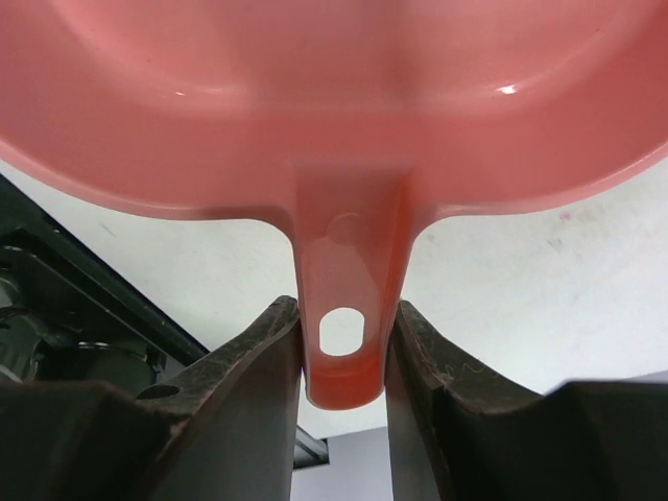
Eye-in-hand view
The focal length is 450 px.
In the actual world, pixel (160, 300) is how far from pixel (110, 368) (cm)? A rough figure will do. 4 cm
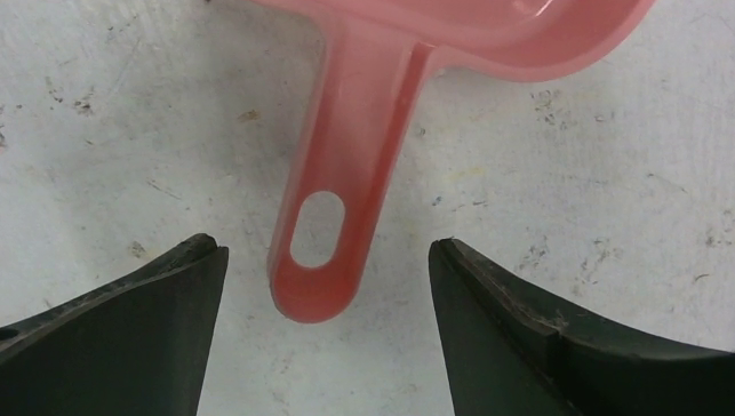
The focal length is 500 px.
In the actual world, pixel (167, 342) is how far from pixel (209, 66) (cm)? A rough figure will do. 9 cm
